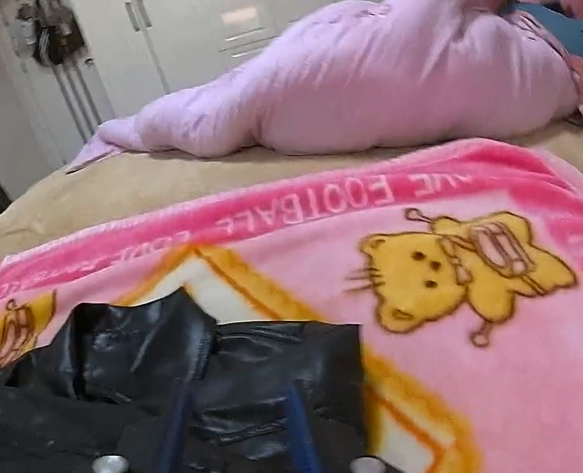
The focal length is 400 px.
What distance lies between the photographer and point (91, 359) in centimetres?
32.7

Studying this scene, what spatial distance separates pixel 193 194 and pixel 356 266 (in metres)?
0.439

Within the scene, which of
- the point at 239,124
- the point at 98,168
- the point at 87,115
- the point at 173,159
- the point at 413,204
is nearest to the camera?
the point at 413,204

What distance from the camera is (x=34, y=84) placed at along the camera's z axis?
2669 mm

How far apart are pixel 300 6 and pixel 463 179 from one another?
2.213m

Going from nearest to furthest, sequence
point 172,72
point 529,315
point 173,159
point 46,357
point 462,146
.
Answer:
point 529,315, point 46,357, point 462,146, point 173,159, point 172,72

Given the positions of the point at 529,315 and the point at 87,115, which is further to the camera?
the point at 87,115

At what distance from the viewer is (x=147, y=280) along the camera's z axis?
0.462m

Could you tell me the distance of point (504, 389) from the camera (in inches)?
9.17

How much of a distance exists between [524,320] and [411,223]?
0.191 meters

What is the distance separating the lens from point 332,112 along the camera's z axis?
68.7 centimetres

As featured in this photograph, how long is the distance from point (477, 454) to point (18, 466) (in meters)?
0.325

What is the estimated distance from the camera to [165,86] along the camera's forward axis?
236.4cm

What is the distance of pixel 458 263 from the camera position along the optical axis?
1.189 feet

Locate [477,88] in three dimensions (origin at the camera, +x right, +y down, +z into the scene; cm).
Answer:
(33.0, -26.6, 60.5)

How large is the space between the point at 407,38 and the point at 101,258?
0.610 m

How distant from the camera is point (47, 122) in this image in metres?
2.864

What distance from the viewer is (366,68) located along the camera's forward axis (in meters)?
0.613

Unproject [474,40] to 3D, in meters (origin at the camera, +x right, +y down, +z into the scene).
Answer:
(0.332, -0.357, 0.586)

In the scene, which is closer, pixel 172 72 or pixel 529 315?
pixel 529 315

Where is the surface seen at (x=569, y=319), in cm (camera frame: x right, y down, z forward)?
(23.5, 5.8, 26.4)

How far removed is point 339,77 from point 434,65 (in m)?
0.165

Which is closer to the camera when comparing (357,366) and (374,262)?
(357,366)
